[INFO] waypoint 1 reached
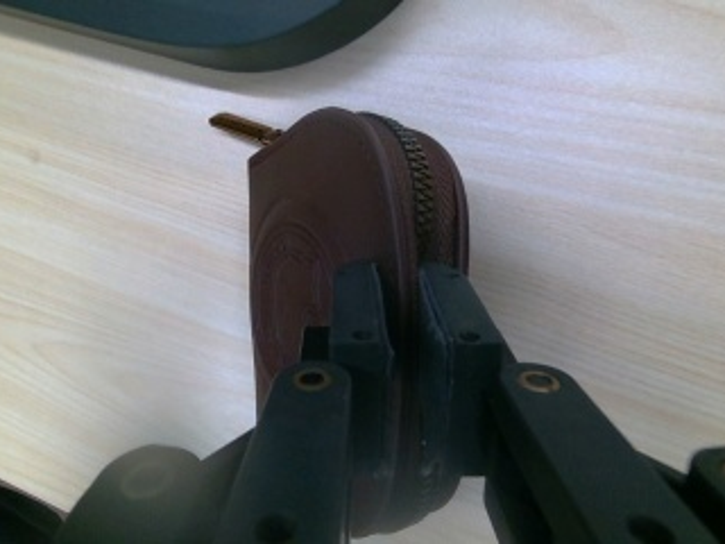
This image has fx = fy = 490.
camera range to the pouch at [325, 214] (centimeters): 10.2
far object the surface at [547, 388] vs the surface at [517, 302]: surface at [517, 302]
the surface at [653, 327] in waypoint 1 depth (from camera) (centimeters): 15.7
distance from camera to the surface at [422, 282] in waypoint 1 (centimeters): 8.8
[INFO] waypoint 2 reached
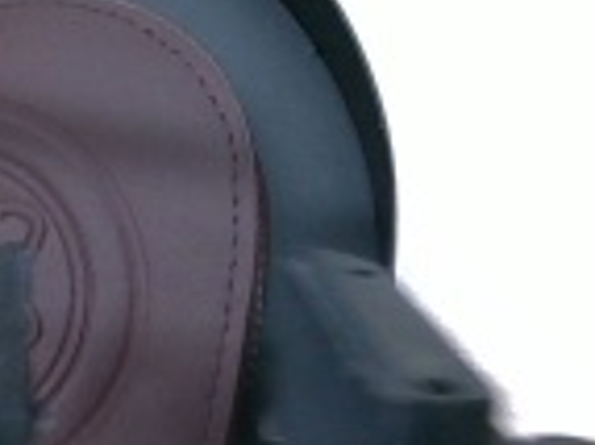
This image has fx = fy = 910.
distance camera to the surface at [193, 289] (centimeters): 13.2
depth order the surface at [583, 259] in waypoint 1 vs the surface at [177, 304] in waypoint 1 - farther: surface at [177, 304] in waypoint 1
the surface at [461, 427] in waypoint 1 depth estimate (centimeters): 7.4
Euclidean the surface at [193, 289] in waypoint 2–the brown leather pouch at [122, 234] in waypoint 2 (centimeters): 1.3
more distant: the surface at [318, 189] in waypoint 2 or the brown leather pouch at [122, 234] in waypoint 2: surface at [318, 189] in waypoint 2
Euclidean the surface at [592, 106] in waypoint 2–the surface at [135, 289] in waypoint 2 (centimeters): 8.2
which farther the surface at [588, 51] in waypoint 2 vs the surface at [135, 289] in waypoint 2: surface at [588, 51] in waypoint 2
